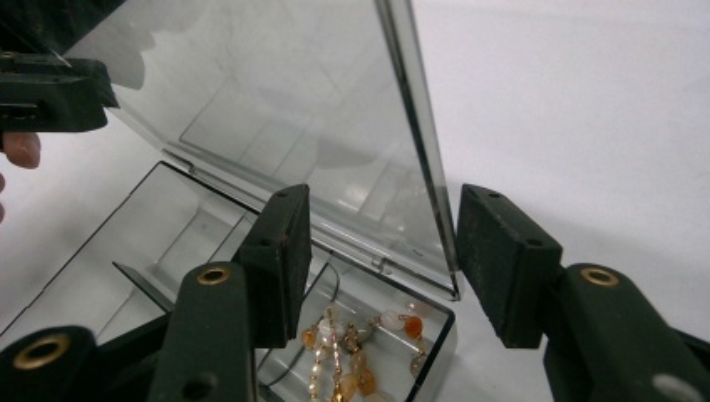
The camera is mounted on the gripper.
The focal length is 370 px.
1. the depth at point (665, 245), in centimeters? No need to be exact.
15 centimeters
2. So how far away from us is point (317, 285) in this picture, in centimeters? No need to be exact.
19 centimeters
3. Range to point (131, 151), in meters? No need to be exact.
0.30 meters
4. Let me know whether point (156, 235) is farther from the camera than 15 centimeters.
Yes
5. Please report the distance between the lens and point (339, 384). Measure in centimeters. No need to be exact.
15 centimeters
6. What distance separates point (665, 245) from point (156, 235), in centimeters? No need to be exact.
26 centimeters
